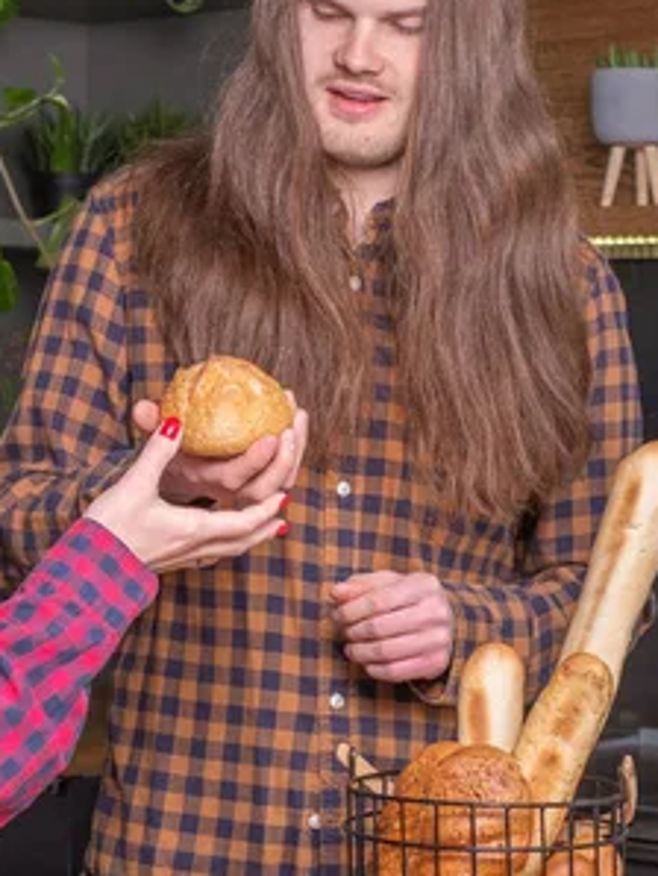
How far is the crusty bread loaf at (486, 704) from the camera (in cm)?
167.8
